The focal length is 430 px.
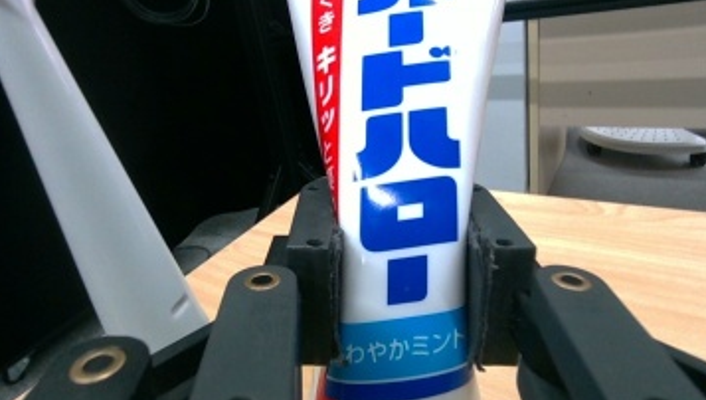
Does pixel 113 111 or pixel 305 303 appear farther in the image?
pixel 113 111

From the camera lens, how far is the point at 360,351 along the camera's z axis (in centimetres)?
8.2

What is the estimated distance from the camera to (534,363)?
0.230ft

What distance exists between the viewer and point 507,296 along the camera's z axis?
0.249 feet

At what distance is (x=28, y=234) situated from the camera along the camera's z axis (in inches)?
36.78

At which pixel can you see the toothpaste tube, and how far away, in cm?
[400,147], 8.4 cm

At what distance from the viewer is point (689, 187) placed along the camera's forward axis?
1.299 m

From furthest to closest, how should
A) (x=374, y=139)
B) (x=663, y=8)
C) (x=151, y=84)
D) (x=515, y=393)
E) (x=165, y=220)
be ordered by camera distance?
(x=165, y=220)
(x=151, y=84)
(x=663, y=8)
(x=515, y=393)
(x=374, y=139)

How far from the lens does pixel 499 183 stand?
133.1cm

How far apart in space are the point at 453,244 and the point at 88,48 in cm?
117.8

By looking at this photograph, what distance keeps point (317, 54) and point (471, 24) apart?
0.104 ft

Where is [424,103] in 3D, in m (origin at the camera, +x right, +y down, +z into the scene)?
(0.014, -0.019, 0.084)

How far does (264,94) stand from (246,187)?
0.367 m

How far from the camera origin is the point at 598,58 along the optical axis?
1.071m

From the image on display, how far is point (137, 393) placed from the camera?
54mm

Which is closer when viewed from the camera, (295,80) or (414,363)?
(414,363)

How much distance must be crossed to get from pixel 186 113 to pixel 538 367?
131.3 cm

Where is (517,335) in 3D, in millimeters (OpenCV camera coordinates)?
(29, 24, 76)
